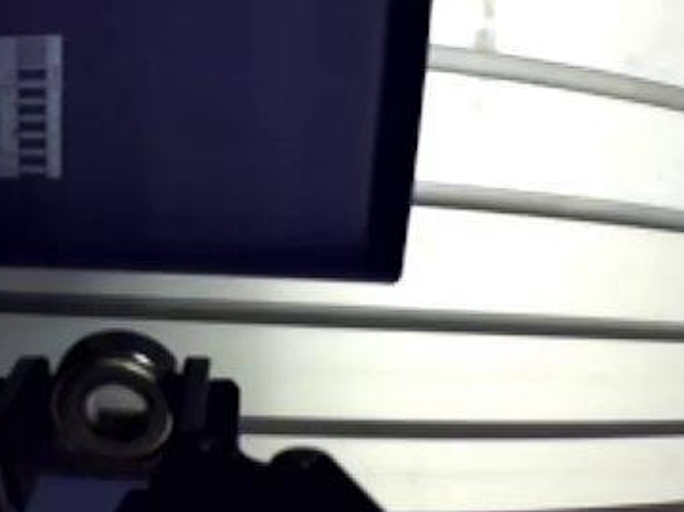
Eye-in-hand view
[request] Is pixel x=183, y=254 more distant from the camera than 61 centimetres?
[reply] No.
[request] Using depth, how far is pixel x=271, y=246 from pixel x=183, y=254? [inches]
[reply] Roughly 1.2 inches.
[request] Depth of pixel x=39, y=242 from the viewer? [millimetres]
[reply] Looks like 245 millimetres.
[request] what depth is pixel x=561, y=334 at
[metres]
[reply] Roughly 0.296 metres.
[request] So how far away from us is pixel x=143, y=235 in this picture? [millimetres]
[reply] 250 millimetres or so.
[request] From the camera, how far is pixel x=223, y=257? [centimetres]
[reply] I'd say 25.6 centimetres.
